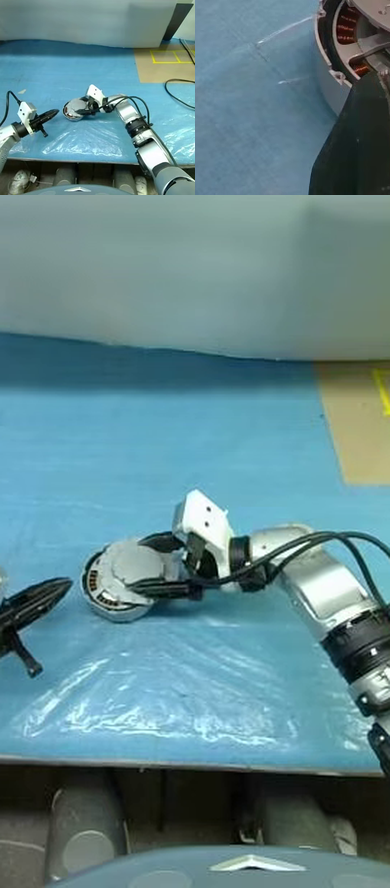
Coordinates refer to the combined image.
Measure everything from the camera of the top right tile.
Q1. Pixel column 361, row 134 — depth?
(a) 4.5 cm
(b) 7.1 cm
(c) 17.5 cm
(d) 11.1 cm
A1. (b)

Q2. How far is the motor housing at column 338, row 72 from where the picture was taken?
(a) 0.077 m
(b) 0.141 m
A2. (b)

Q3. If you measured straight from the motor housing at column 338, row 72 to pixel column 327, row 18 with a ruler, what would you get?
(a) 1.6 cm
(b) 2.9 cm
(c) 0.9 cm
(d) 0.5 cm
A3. (b)

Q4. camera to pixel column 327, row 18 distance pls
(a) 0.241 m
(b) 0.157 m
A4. (b)

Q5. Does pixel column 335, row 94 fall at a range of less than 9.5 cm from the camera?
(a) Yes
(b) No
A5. (b)

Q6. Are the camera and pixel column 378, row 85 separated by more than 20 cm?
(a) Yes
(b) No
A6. (b)

